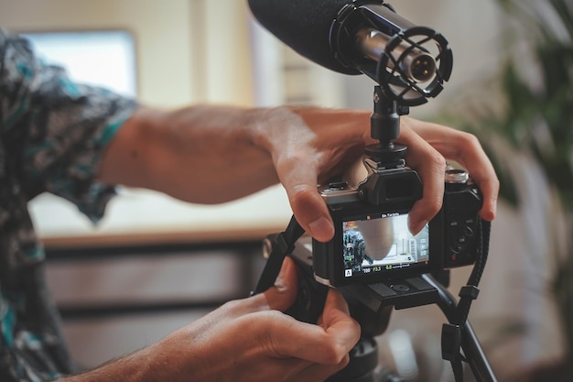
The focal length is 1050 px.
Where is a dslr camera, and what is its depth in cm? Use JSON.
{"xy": [389, 232], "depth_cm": 75.4}
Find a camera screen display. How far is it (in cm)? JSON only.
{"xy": [383, 245], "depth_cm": 75.5}
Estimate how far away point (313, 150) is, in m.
0.82
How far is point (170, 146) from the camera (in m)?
1.13
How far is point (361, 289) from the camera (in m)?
0.76
